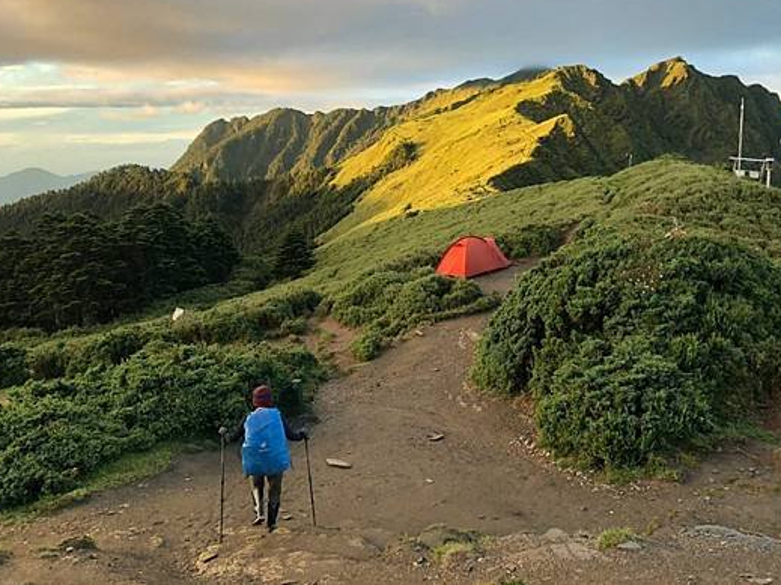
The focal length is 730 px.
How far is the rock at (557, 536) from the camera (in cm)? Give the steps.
Endpoints: (541, 536), (569, 536)
Physical span: about 33.1 cm
Span in the image = 569 - 541 = 28 px
Depth = focal length * physical span / span in the image = 730 * 33.1 / 28 = 863.0 cm
